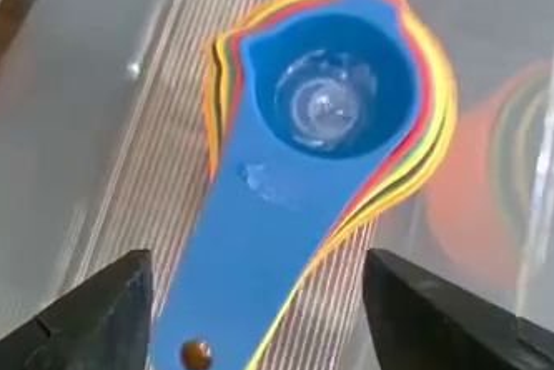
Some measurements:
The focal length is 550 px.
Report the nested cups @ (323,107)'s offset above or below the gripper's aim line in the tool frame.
Up: 2.3 centimeters
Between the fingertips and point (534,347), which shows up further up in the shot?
The fingertips
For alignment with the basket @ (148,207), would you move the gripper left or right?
Left
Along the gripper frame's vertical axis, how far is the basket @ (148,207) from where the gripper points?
Down: 3.3 centimeters
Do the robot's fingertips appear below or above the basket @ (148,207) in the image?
Below
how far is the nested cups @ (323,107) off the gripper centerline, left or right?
Right: 1.9 centimeters
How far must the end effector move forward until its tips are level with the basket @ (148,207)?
12.2 centimeters
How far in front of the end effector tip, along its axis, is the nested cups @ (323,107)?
6.1 centimeters
